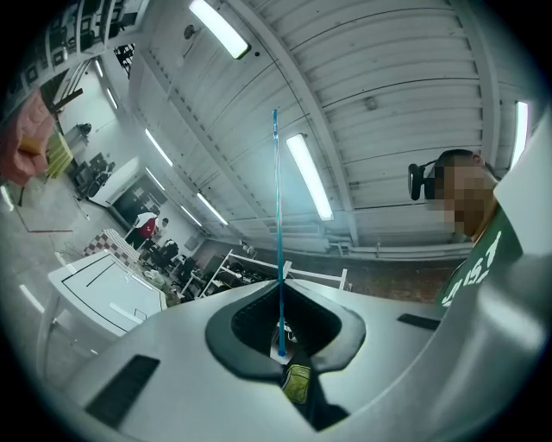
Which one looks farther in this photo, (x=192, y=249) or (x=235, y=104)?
(x=192, y=249)

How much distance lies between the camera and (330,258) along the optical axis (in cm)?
268.2

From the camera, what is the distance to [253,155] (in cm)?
209.1

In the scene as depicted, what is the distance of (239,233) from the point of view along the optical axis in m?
5.066

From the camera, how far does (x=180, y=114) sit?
5.480ft

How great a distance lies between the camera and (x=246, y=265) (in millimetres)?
3517

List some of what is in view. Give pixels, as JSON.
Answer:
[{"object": "star stick", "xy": [277, 216]}]

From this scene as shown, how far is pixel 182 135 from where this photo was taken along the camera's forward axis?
92.05 inches

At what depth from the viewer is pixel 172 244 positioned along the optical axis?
409.3cm

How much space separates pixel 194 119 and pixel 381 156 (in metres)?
3.123

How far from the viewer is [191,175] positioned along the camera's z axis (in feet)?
11.359

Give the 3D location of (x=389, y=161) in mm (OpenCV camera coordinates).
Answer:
(1363, -706, 1231)

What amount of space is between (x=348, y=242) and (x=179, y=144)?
454.1cm

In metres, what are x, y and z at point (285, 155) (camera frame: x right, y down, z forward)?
(0.107, -0.950, 1.856)

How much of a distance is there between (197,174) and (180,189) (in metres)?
2.295

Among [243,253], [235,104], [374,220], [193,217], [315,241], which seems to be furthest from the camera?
[193,217]

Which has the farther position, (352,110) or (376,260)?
(376,260)

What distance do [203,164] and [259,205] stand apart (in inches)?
68.44
